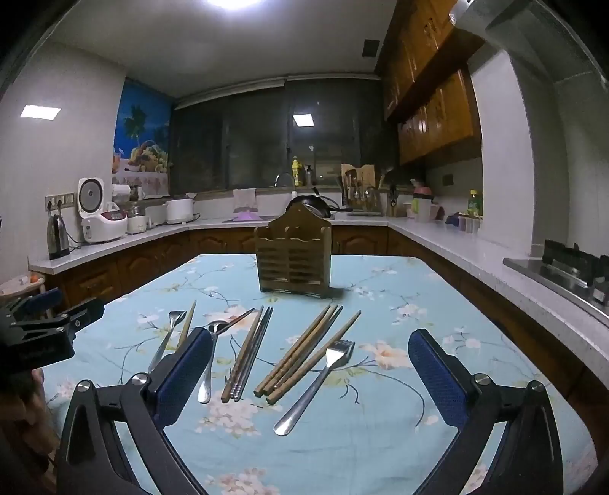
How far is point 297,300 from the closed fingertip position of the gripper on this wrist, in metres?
0.296

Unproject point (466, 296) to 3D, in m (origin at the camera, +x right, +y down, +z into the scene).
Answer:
(0.388, 0.089, 0.477)

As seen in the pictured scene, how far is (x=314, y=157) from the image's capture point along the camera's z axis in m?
1.963

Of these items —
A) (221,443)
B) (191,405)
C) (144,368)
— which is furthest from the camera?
(144,368)

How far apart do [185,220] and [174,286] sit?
1.453m

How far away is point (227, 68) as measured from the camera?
1478 millimetres

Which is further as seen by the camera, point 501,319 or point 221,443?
point 501,319

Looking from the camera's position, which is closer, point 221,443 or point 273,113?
point 221,443

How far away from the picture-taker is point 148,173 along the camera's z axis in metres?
1.693

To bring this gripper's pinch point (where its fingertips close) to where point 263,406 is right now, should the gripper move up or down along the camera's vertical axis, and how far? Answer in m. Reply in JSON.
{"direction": "down", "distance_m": 0.102}

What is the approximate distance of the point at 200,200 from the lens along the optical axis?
1.995 m

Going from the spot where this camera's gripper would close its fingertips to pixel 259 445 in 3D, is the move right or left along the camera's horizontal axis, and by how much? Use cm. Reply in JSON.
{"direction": "left", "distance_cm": 4.1}

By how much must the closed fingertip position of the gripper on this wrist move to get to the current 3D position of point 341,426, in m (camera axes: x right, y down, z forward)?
(0.027, 0.106, 0.033)

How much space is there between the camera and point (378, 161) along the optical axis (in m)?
1.894

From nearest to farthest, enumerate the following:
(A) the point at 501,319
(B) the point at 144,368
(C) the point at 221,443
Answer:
(C) the point at 221,443, (B) the point at 144,368, (A) the point at 501,319

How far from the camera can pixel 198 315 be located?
0.362 metres

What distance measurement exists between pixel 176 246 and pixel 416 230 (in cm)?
146.5

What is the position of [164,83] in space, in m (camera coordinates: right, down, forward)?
(-1.380, -1.683, 1.434)

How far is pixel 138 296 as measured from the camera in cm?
41.3

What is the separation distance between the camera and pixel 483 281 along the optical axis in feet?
1.276

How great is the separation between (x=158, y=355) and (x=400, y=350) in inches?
12.46

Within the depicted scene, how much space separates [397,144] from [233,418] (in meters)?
2.232

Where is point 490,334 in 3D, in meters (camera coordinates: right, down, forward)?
(0.269, 0.111, 0.257)

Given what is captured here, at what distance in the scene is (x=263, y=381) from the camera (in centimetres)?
22.0

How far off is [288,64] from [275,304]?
2.163 m

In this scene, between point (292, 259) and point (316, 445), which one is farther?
point (292, 259)

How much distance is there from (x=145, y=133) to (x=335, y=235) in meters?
1.972
